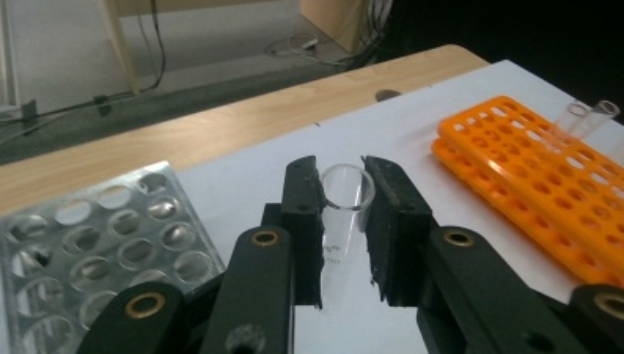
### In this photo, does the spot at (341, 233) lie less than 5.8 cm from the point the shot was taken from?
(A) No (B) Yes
(A) No

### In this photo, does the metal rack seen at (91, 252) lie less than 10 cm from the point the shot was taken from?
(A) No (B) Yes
(A) No

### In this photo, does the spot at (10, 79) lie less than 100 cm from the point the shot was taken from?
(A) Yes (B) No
(B) No

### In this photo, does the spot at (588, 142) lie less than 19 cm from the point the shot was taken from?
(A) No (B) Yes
(A) No

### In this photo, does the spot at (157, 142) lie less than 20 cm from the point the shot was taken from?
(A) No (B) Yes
(A) No

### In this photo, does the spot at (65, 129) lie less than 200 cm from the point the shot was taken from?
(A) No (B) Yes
(B) Yes

